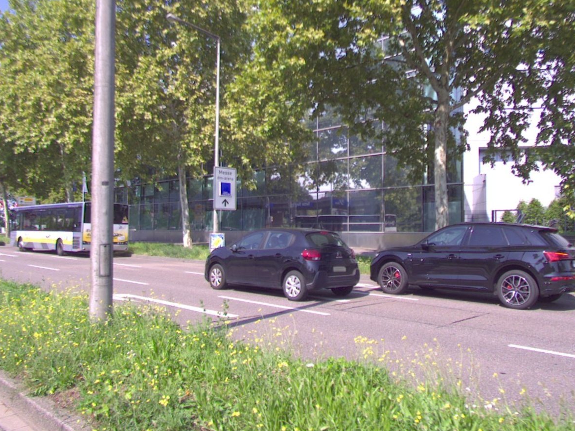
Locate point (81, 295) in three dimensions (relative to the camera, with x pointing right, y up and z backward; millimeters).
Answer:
(-4270, -1620, -10360)

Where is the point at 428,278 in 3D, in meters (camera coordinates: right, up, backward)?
(3.08, -1.34, -10.53)

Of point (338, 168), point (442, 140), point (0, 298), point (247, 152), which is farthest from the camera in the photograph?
point (338, 168)

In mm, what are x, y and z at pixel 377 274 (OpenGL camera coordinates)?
(1658, -1049, -8896)

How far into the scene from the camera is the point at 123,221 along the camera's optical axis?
25122 mm

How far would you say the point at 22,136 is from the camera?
99.9 ft

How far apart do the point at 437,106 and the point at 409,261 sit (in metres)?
6.99

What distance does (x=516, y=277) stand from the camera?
9.26 meters

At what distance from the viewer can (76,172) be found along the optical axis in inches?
1301

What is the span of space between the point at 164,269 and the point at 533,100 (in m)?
14.4

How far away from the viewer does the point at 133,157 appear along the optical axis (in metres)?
30.3

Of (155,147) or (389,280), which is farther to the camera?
(155,147)

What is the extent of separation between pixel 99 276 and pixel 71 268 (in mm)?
4424

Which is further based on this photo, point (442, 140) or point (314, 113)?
point (314, 113)

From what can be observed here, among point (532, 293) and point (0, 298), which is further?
point (532, 293)

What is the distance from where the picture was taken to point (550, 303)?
28.4 feet

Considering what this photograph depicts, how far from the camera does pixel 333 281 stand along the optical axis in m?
8.98

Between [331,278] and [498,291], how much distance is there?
11.0ft

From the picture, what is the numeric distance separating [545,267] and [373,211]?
184 feet

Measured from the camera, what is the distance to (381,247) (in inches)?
368

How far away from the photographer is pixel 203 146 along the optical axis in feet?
77.6

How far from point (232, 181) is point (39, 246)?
12645 millimetres

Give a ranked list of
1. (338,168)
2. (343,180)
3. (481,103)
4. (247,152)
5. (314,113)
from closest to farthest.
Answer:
(481,103)
(314,113)
(247,152)
(338,168)
(343,180)
